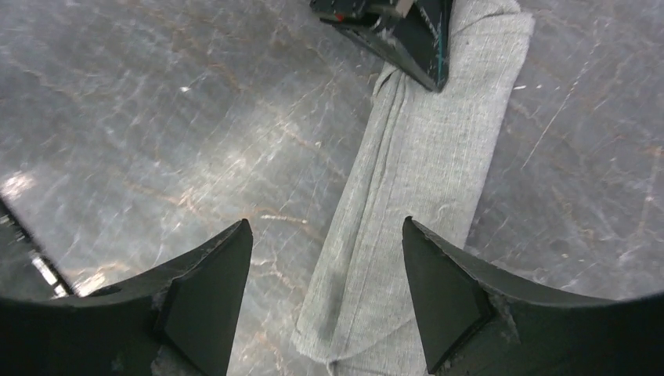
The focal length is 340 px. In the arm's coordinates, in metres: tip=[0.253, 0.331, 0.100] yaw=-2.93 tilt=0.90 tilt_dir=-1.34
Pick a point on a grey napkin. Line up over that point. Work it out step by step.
Grey napkin: pixel (418, 174)
Going straight down, the gripper lands at: (331, 213)
Gap right in the image ≈ 0.059 m
Gap up in the image ≈ 0.027 m
Image right, in the arm's axes = (cos(yaw), sin(yaw)) = (cos(-2.93), sin(-2.93)) = (-0.978, -0.210)
Image up, in the arm's axes = (-sin(yaw), cos(yaw)) = (0.210, -0.978)
Move = gap right * image right + gap up * image up = 0.059 * (-0.978, -0.210) + 0.027 * (0.210, -0.978) = (-0.052, -0.039) m
Goal = tip + move = (0.253, 0.331) + (-0.052, -0.039) = (0.201, 0.292) m
Length of the move = sqrt((-0.052)^2 + (-0.039)^2) = 0.065 m
Lined up already (within 0.02 m)? 0.065 >= 0.02, so no
